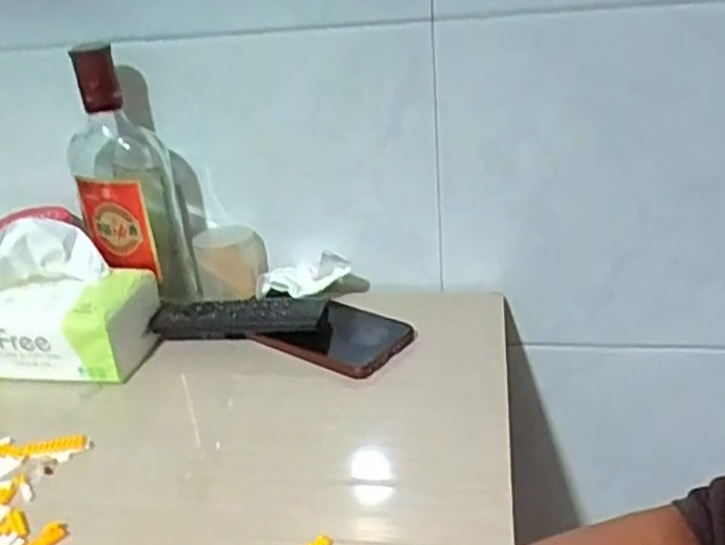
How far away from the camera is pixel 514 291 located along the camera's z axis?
70.6 cm

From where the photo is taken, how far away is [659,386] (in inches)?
28.02

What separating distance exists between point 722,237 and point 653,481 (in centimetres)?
24.3

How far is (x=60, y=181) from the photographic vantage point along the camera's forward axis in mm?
729

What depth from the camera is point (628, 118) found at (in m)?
0.625

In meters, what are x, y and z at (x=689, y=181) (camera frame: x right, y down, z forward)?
(0.284, -0.079, 0.663)

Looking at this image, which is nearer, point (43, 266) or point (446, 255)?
point (43, 266)

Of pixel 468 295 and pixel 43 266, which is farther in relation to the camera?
pixel 468 295

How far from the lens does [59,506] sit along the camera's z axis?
48.7cm

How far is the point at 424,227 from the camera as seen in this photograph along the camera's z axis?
715 mm

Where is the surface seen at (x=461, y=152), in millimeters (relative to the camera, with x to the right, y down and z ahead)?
(83, -100, 632)

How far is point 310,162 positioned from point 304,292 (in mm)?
134

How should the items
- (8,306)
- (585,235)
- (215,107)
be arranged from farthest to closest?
(215,107) > (585,235) > (8,306)

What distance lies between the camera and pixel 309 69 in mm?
670

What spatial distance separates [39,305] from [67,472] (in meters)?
0.158

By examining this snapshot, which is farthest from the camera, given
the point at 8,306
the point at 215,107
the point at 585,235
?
the point at 215,107

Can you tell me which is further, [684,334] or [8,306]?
[684,334]

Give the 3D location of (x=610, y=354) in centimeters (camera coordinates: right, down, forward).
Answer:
(23.1, 7.7, 71.0)

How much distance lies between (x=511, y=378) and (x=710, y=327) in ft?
0.601

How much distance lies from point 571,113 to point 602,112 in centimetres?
3.3

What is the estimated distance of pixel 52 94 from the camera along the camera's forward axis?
0.677m

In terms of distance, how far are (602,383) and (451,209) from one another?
8.72 inches

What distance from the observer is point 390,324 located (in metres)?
0.633
